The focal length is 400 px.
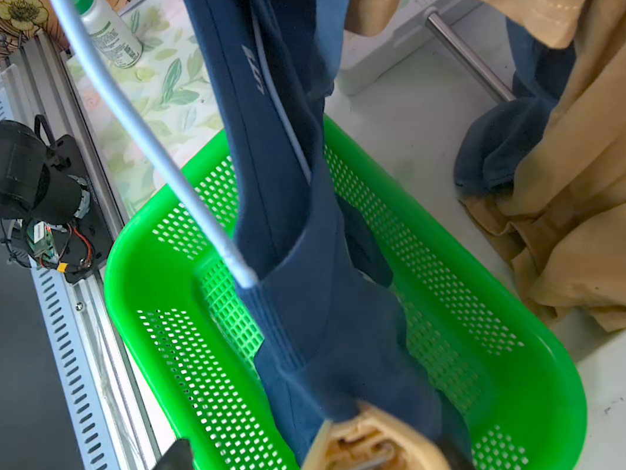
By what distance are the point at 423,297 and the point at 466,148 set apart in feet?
0.496

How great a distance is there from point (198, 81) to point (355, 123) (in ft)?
0.743

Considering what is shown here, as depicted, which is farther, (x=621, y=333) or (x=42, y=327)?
(x=42, y=327)

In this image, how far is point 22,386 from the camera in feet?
1.580

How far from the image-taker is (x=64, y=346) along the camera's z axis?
0.481 m

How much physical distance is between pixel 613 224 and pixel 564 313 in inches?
3.49

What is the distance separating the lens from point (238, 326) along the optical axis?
0.429 m

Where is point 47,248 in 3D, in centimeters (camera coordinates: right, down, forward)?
(-33.7, 1.6, 50.1)

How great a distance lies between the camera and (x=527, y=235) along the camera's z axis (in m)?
0.364

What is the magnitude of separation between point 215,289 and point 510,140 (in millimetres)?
336

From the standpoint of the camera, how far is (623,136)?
24.4cm

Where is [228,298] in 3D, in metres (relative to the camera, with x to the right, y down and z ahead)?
(-0.093, 0.066, 0.440)

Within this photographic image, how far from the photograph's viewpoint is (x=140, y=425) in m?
0.437

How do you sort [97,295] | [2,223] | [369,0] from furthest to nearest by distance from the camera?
[2,223] > [97,295] > [369,0]

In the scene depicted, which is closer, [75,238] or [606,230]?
[606,230]

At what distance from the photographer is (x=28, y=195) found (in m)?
0.422

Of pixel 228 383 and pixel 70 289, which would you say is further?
pixel 70 289

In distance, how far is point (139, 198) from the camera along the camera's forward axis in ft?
1.662

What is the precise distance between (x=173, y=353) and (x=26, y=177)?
23.9cm

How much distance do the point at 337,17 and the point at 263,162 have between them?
0.083 meters

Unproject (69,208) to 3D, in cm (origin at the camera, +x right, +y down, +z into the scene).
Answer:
(-29.7, -3.0, 48.1)

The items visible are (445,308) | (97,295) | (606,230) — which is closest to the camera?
(606,230)

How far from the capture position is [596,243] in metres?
0.320
